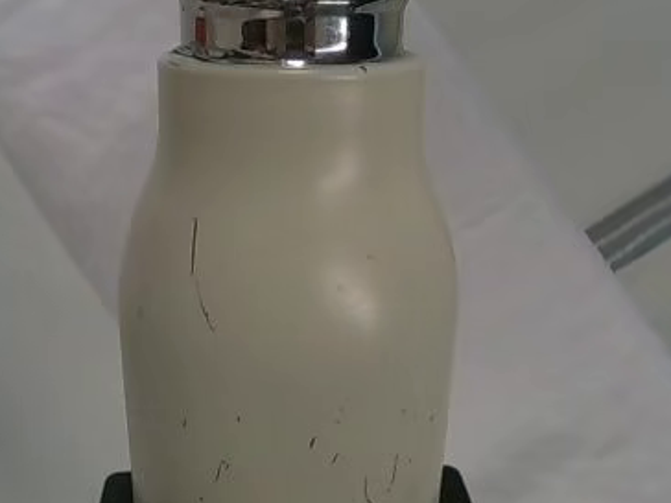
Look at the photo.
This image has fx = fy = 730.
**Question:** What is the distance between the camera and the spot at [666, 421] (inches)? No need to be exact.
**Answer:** Depth: 21 in.

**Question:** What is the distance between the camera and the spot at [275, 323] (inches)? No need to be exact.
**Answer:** Depth: 5 in.

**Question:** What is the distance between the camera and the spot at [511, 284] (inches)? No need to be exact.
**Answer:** Depth: 21 in.

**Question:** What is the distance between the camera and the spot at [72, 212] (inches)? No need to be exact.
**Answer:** Depth: 23 in.

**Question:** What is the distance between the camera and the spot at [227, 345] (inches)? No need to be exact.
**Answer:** Depth: 5 in.

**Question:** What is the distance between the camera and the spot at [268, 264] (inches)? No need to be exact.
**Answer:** Depth: 5 in.

